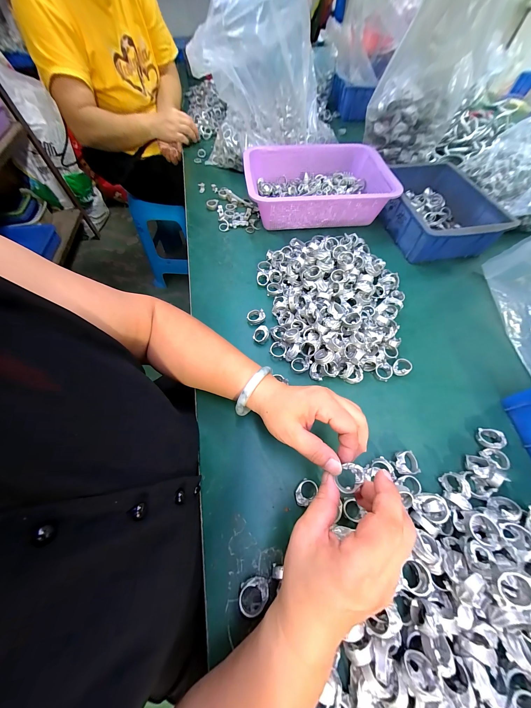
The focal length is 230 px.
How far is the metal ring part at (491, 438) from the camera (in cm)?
29.0
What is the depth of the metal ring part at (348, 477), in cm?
20.5
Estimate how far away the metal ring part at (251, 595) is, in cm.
21.9
